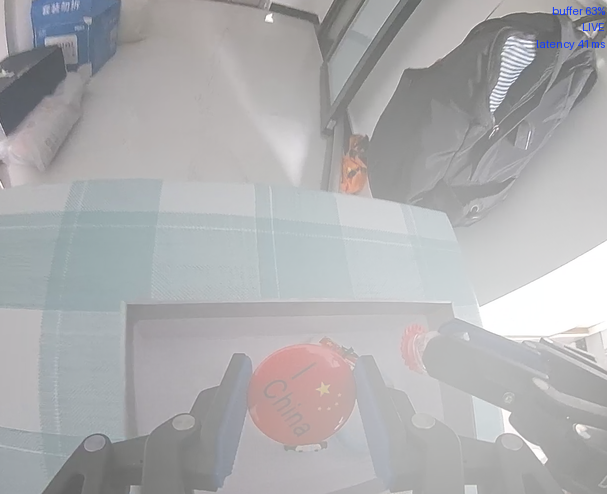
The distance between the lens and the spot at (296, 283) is 20.8cm.
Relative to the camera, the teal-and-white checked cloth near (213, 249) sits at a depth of 19.6cm.
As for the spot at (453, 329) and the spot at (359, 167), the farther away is the spot at (359, 167).
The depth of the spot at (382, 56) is 77.2cm.
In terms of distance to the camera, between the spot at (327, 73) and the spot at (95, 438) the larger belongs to the spot at (327, 73).
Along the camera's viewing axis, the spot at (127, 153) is 70.6cm out.
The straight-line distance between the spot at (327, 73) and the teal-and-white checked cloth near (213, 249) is 129.3cm.
